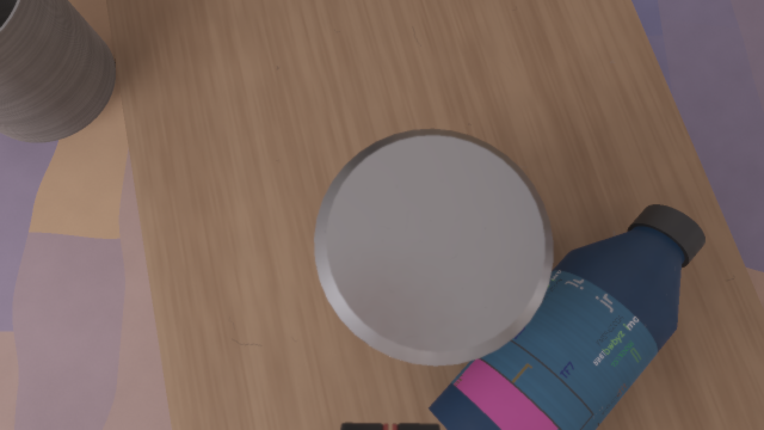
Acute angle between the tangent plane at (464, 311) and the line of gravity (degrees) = 90°
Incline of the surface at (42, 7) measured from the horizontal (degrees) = 89°
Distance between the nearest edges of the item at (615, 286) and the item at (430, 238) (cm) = 1.0 centimetres
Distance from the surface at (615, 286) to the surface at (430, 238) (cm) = 10.1 centimetres
